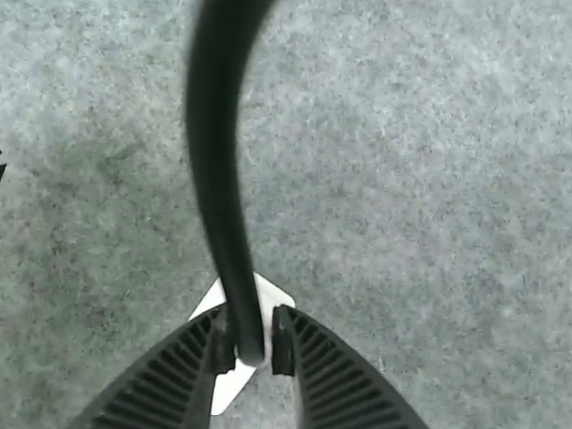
Input: Depth of the point at (356, 93) from the viewer?
Output: ~0.188 metres.
Input: What's the distance from my viewpoint to the point at (9, 110)?
Output: ~0.174 metres.
Input: Need depth of the point at (446, 196) from the camera.
Output: ~0.191 metres.
Input: In this picture, how far from the camera is the point at (556, 254)?
Output: ~0.196 metres.
Input: How far is it from the point at (367, 356) over to the point at (356, 93)?
Output: ~0.108 metres.
Input: Find the distance between the point at (482, 118) and the camera.
Output: ~0.194 metres.
